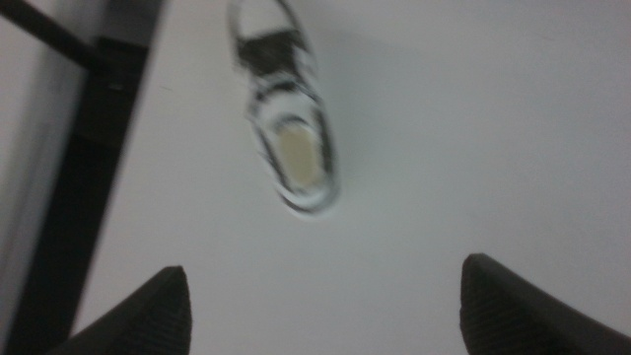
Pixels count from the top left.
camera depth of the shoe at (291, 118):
0.29 metres
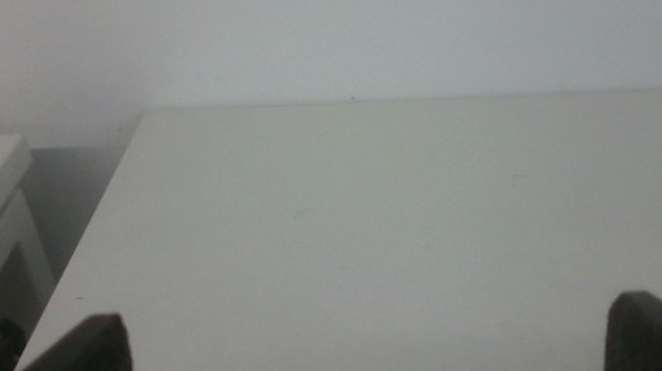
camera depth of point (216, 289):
0.47 metres
